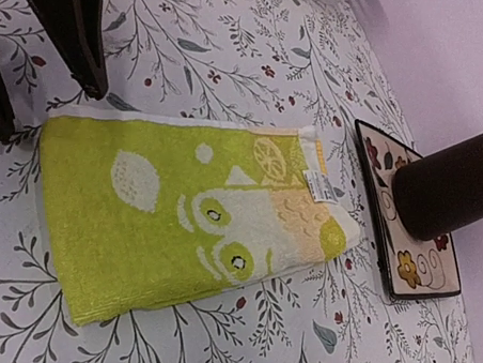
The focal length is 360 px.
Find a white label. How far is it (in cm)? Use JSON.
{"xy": [321, 188], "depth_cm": 30.2}
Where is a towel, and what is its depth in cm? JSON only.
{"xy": [169, 212], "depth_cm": 21.8}
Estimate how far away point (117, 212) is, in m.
0.20
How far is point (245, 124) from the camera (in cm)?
30.4
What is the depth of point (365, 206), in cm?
38.1
